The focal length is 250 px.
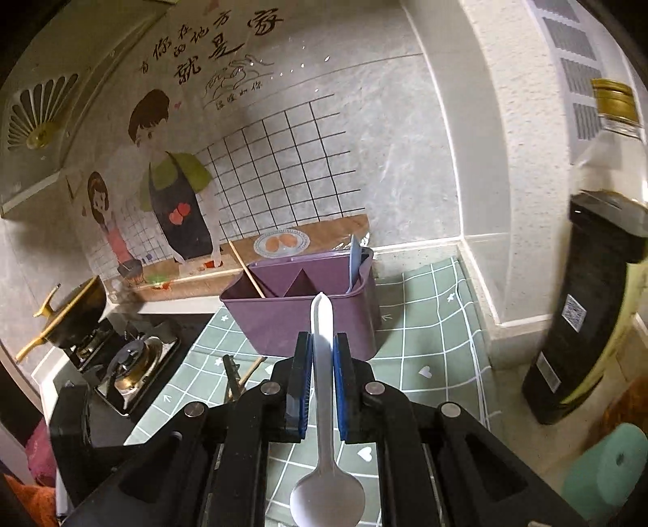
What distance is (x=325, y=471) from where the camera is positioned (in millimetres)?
95

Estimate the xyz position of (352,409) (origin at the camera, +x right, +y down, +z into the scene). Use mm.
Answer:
(10, 43, 71)

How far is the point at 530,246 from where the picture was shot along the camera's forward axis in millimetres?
146

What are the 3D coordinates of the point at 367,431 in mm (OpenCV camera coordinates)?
(14, 49, 65)

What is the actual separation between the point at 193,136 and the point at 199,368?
40.7cm

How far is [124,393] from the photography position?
0.313 metres

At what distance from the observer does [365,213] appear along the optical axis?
37.3 cm

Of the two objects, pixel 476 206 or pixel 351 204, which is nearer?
pixel 476 206

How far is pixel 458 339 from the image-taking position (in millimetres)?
243

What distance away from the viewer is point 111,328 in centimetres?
56.3

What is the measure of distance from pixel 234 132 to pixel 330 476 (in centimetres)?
44.7

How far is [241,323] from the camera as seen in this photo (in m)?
0.312

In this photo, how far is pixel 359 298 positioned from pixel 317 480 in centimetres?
16.8

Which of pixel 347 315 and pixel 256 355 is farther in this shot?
pixel 256 355

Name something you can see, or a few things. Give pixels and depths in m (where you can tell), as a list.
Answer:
- dark bottle [587,316]
- stove [130,365]: 0.334 m
- white spoon [324,405]: 0.109 m
- blue spoon [357,260]: 0.270 m

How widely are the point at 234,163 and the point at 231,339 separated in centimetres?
30.0

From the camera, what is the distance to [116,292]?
2.587 feet
